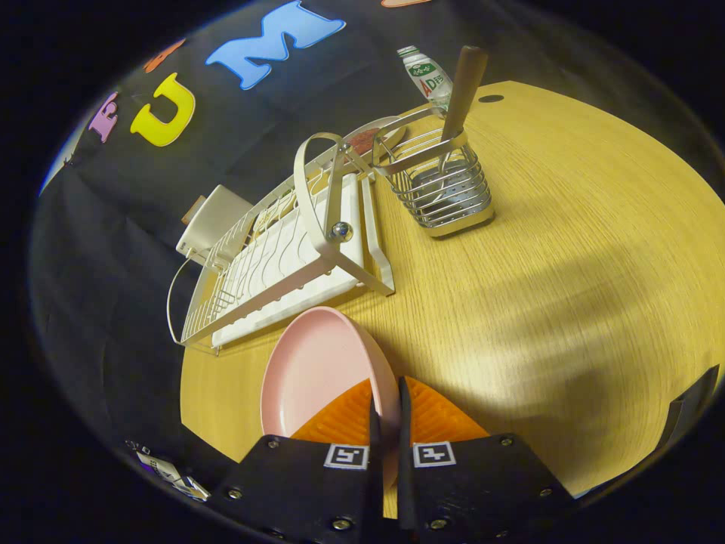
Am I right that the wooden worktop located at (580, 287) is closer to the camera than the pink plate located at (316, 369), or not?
yes

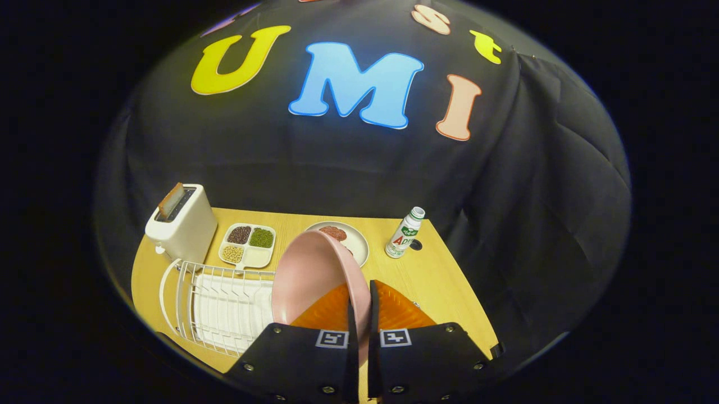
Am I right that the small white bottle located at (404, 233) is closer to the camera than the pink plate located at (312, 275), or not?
no

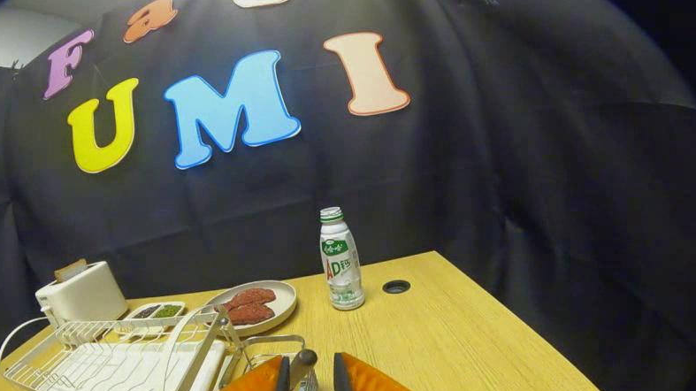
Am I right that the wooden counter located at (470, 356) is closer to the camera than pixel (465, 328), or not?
yes

